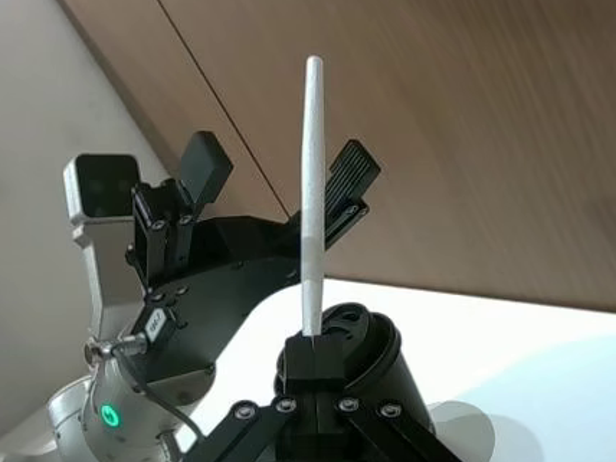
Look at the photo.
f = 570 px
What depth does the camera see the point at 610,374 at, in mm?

Looks like 376 mm.

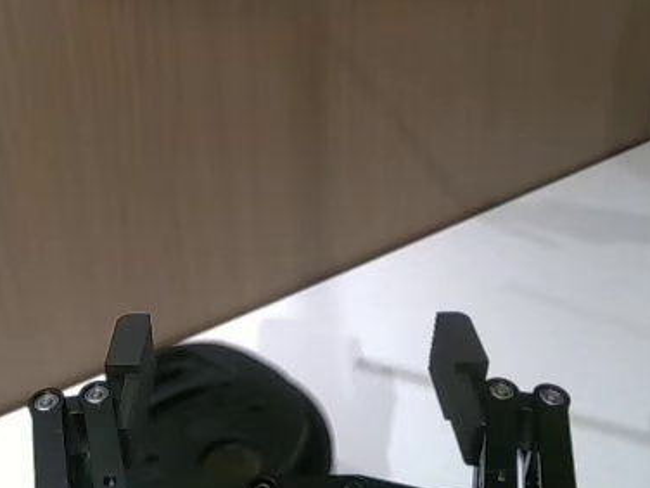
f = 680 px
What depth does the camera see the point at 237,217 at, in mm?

Looks like 429 mm.

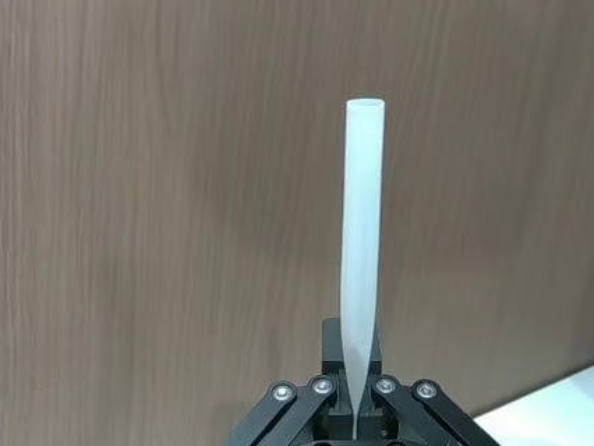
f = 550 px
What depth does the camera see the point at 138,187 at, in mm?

Looks like 311 mm.

